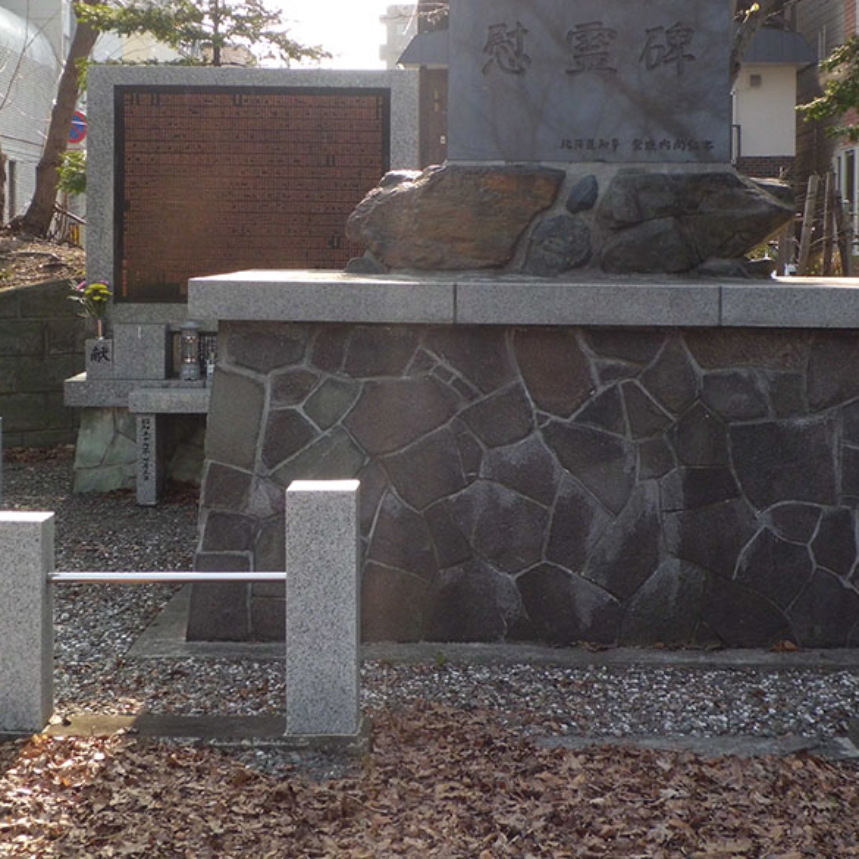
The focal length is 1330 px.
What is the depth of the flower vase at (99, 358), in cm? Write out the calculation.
Endpoints: (99, 338), (99, 379)
Actual size ≈ 30.6 cm
Size in pixels = 379 − 338 = 41 px
Depth = focal length × actual size / size in pixels = 1330 × 30.6 / 41 = 992.6 cm
